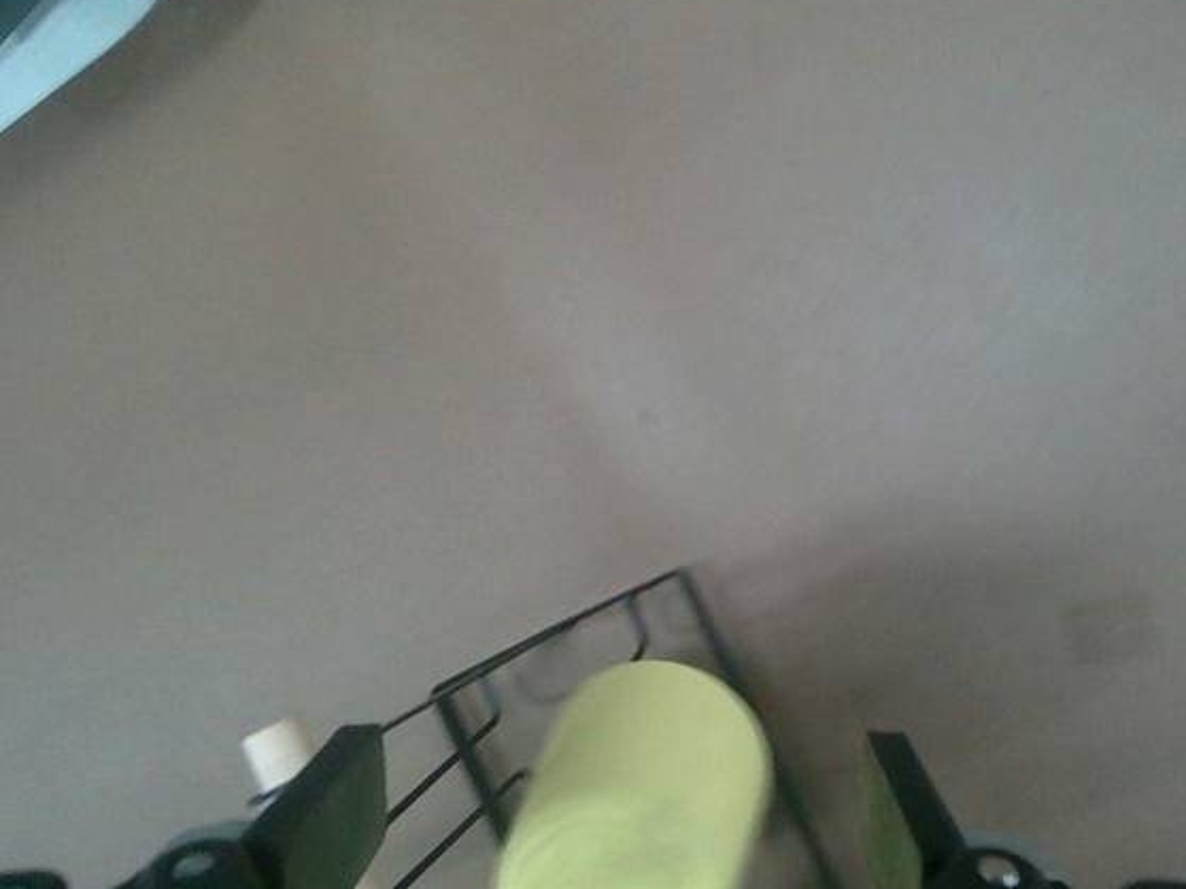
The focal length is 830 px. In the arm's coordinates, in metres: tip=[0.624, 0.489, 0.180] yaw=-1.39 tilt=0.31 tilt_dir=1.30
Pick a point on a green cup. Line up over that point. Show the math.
Green cup: pixel (634, 828)
Where the gripper would land: (777, 601)
Gap right in the picture ≈ -0.007 m
Gap up in the picture ≈ -0.025 m
Picture right, in the arm's axes = (cos(yaw), sin(yaw)) = (cos(-1.39), sin(-1.39)) = (0.180, -0.984)
Picture up, in the arm's axes = (-sin(yaw), cos(yaw)) = (0.984, 0.180)
Move = gap right * picture right + gap up * picture up = -0.007 * (0.180, -0.984) + (-0.025) * (0.984, 0.180) = (-0.026, 0.002) m
New position = tip + move = (0.624, 0.489) + (-0.026, 0.002) = (0.598, 0.491) m
Distance to move = sqrt((-0.026)^2 + 0.002^2) = 0.026 m
Lined up before the move (within 0.02 m)? 0.026 >= 0.02, so no
